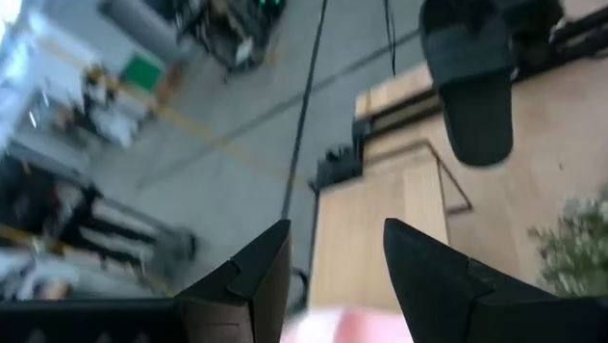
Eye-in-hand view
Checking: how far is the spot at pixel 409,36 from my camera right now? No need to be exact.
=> 2.3 metres
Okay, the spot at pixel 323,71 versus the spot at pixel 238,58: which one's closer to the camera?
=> the spot at pixel 323,71
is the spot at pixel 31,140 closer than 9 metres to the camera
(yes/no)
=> yes
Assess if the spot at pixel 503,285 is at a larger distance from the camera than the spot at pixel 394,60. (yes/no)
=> no
